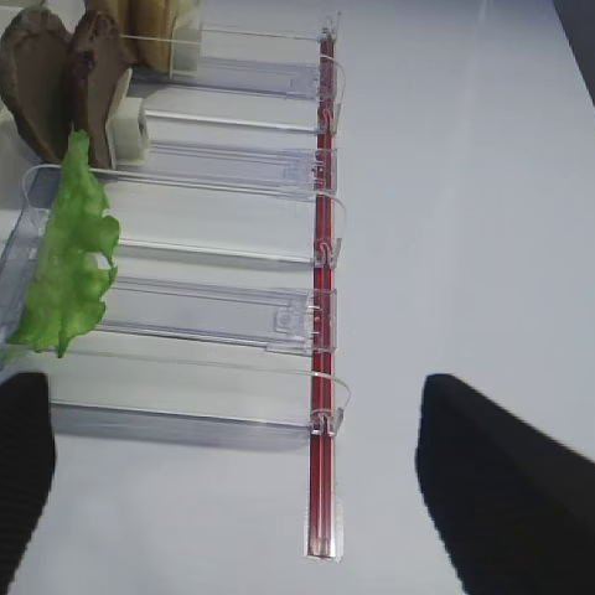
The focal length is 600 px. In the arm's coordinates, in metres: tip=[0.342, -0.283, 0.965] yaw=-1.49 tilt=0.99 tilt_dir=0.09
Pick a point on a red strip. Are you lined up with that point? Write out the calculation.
Red strip: at (322, 311)
Going straight down, the gripper lands at: (241, 564)
Gap right in the image ≈ 0.047 m
Gap up in the image ≈ 0.130 m
Image right, in the arm's axes = (cos(yaw), sin(yaw)) = (cos(-1.49), sin(-1.49)) = (0.081, -0.997)
Image up, in the arm's axes = (-sin(yaw), cos(yaw)) = (0.997, 0.081)
Move = gap right × image right + gap up × image up = 0.047 × (0.081, -0.997) + 0.130 × (0.997, 0.081) = (0.133, -0.036) m
Goal = tip + move = (0.342, -0.283) + (0.133, -0.036) = (0.475, -0.319) m
Distance to move = √(0.133² + (-0.036)²) = 0.138 m
Lined up (within 0.02 m)? 0.138 ≥ 0.02, so no
